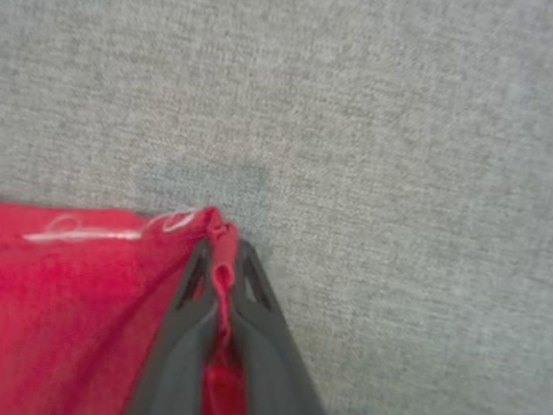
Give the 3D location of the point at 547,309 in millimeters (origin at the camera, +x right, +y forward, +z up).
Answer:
(69, 112, -26)

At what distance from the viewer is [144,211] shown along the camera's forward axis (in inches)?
3.68

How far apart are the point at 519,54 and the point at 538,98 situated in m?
0.012

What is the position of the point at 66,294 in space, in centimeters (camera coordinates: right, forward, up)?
(-5.1, 8.8, -2.1)

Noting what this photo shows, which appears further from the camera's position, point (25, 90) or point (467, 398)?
point (467, 398)

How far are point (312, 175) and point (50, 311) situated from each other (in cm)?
7.3

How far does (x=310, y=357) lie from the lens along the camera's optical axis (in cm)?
10.1

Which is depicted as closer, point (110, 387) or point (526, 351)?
point (110, 387)

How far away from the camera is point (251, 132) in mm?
98

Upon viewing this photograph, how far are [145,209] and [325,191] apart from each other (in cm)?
4.5

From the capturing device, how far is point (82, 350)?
0.090 meters

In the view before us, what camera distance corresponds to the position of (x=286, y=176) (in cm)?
9.9

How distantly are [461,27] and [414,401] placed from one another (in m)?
0.096

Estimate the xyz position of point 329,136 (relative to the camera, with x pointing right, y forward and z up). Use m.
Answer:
(0.013, 0.101, 0.017)

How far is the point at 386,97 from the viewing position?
0.341 ft

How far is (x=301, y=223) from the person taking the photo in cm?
10.0

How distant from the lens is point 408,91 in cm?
10.5

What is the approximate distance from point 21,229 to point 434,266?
10.3 centimetres

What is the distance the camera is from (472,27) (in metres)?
0.108

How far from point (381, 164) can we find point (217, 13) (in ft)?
0.182

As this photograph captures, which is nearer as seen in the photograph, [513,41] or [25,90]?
[25,90]
